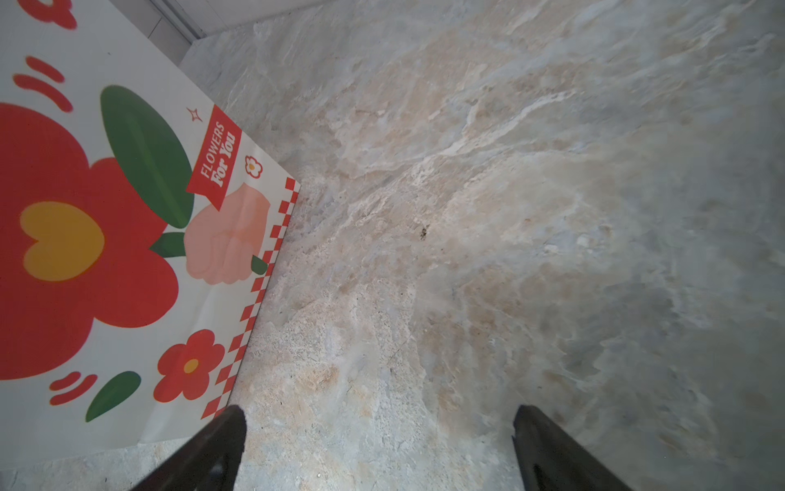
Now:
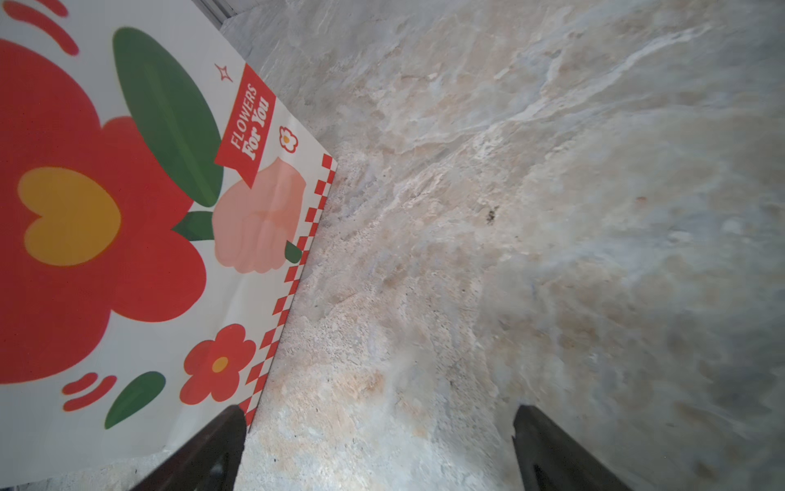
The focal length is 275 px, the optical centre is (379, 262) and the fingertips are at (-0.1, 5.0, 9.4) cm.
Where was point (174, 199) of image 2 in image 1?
[151, 223]
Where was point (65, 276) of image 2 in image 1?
[56, 290]
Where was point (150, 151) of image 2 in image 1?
[131, 185]
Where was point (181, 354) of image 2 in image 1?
[155, 356]
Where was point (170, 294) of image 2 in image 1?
[146, 303]
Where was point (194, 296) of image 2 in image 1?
[168, 305]
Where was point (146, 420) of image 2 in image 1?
[123, 415]
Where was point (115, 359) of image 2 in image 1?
[96, 360]
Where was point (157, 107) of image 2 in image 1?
[138, 149]
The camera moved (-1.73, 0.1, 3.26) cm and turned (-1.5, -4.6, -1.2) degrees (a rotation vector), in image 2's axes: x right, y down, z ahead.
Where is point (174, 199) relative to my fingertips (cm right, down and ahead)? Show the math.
In image 1: (151, 223)
Lens distortion: small, but non-square pixels can throw off triangulation
Depth ≈ 13.2 cm
Right of the camera = (x - centre x) × depth / focal length = (174 - 379) × 13.2 / 275 = -9.8 cm
Down from the camera = (y - centre y) × depth / focal length = (199 - 262) × 13.2 / 275 = -3.0 cm
Offset = (right, down, depth) - fingertips = (-9.8, -3.0, 13.2) - (-0.1, 5.0, 9.4) = (-9.7, -8.0, 3.8) cm
If I closed now, would that point be between the fingertips? no
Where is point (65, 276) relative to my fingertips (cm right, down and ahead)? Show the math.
In image 1: (56, 290)
Lens distortion: small
With the camera's turn undone = (56, 290) rotated by (1.5, 4.6, 1.2) degrees = (104, 275)
Parallax in x = 104 - 65 = 39 px
Pixels from centre = 104 - 379 = -275 px
Depth = (focal length × move right - pixels from centre × move ahead) / parallax = (275 × (-1.73) - (-275) × 3.26) / 39 = (-475.75 - (-896.5)) / 39 = 420.75 / 39 = 10.8 cm
Right of the camera ≈ -12.3 cm
Down from the camera ≈ 0.4 cm
Offset = (right, down, depth) - fingertips = (-12.3, 0.4, 10.8) - (-0.1, 5.0, 9.4) = (-12.2, -4.6, 1.4) cm
If I closed now, would that point be between the fingertips? no
